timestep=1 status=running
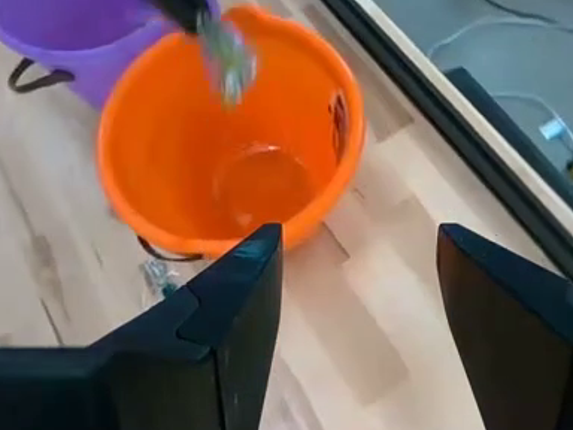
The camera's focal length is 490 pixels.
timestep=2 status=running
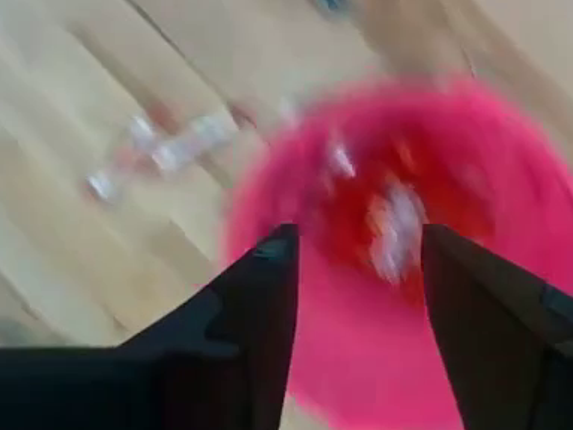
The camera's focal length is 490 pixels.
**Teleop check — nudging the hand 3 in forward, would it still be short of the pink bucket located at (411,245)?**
Yep.

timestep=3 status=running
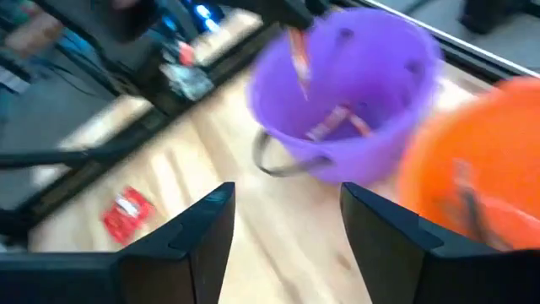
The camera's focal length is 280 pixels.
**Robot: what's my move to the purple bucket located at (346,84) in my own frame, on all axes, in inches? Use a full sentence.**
The move that takes the tool tip to the purple bucket located at (346,84), in its own frame, is 3.7 in to the right, 0.3 in up and 11.1 in forward.

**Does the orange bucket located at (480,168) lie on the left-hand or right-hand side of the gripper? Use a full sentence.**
With respect to the fingers, the orange bucket located at (480,168) is located on the right.

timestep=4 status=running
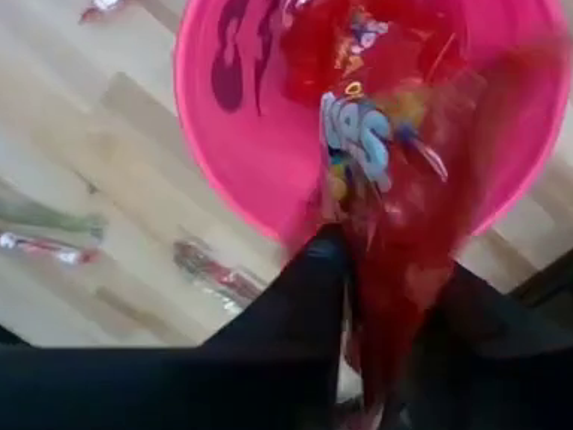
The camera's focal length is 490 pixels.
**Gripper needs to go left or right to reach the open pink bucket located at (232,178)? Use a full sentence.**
To bring the tool in line with the open pink bucket located at (232,178), nudge it left.

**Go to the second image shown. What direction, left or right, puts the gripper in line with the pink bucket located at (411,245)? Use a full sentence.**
To line up with the pink bucket located at (411,245), the gripper must shift right.

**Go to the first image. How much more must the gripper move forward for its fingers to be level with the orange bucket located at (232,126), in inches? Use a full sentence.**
The forward offset of the orange bucket located at (232,126) from the gripper's fingertips along the tool axis is 11.4 in.

